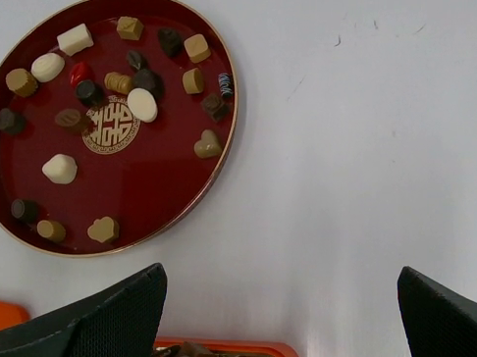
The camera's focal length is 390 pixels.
Prompt: sideways offset the red plate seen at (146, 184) vs gripper
(in inches)
Response: Left: 6 inches

Prompt: Relative to where the hand is now, is the chocolate seen at (171, 42) left or right?
Response: Left

Prompt: How far forward until the jaws are level with the red plate (inches)?
Response: 8 inches

